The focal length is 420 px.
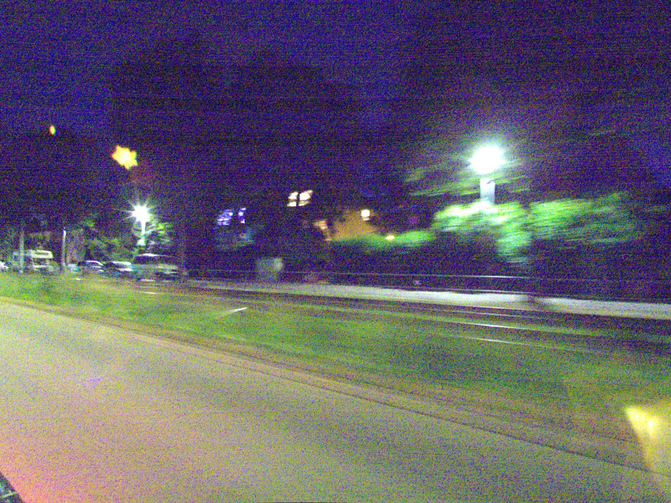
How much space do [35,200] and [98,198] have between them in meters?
10.5

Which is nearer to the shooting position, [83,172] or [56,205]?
[56,205]

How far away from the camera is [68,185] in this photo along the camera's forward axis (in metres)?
33.7

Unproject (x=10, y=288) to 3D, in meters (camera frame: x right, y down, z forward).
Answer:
(-13.58, 1.41, 15.00)

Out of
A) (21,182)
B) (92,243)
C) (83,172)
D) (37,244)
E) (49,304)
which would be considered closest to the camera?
(49,304)

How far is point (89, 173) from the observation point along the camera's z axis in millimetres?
37599

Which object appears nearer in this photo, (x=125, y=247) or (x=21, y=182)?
(x=21, y=182)

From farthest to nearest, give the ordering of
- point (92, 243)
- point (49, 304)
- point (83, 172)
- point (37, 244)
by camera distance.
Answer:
point (37, 244) → point (92, 243) → point (83, 172) → point (49, 304)

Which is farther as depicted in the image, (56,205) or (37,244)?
(37,244)

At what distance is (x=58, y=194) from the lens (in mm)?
33690

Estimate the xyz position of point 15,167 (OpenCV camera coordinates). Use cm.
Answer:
(-3084, -739, 3462)

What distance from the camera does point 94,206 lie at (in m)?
43.1

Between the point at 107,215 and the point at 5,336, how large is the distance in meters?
42.8

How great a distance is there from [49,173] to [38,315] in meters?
31.7

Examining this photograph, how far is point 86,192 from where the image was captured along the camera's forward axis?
3679 centimetres

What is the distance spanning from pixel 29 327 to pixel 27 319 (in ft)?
5.02

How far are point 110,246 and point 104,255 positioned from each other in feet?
4.58

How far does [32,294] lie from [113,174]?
37362 millimetres

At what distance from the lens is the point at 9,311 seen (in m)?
11.6

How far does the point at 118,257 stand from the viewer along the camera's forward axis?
4313cm

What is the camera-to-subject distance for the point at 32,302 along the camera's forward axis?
1238cm

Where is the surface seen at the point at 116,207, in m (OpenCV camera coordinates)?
(-27.43, -4.88, 45.10)

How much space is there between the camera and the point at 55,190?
109 ft
